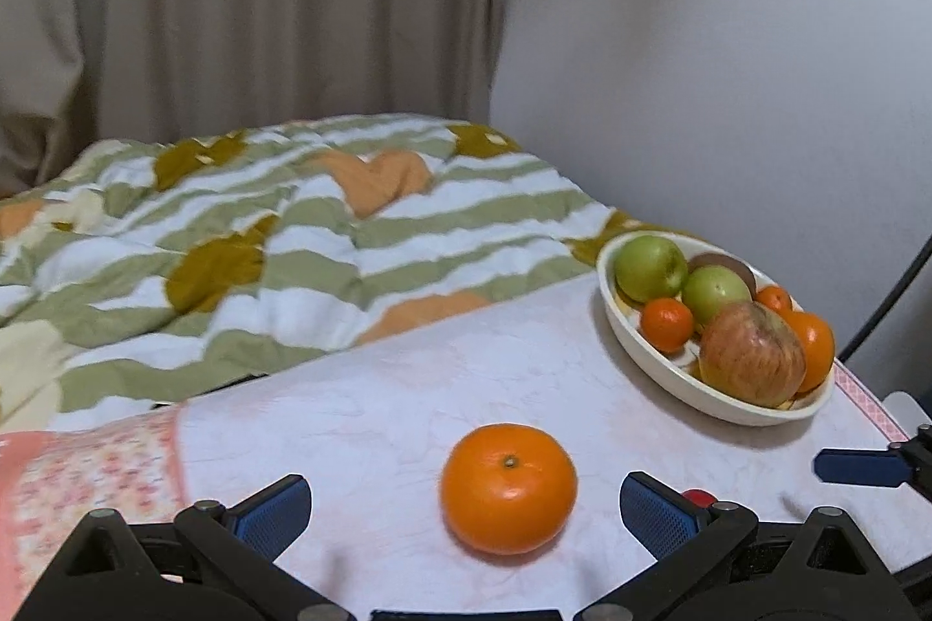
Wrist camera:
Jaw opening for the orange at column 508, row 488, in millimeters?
The orange at column 508, row 488: about 57 millimeters.
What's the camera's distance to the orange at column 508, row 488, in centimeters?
The depth is 18.4 centimeters.
